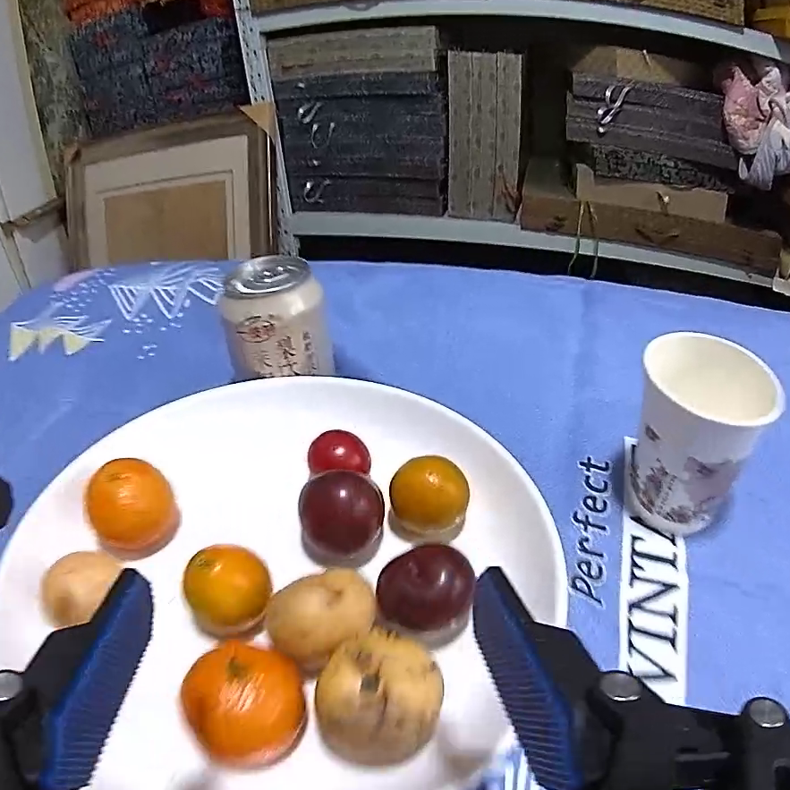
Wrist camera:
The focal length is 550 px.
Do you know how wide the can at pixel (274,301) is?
5.9cm
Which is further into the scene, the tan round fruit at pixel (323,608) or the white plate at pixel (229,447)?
The white plate
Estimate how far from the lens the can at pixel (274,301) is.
30.6cm
